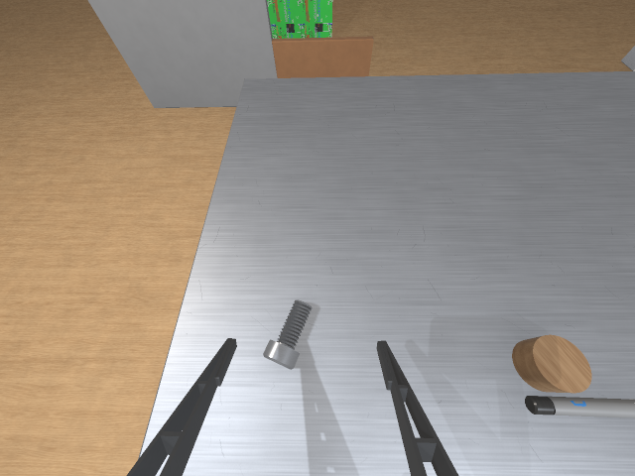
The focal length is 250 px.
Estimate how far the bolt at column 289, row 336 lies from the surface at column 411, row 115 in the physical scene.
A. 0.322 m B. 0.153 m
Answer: A
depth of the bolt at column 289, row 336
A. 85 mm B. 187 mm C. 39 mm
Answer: B
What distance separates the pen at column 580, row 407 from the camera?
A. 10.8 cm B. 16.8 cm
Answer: B
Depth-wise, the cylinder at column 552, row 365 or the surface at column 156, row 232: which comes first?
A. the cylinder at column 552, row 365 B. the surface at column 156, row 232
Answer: A
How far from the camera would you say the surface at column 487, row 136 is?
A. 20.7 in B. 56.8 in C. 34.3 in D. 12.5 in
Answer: D
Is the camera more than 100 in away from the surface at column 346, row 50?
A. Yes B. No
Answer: B
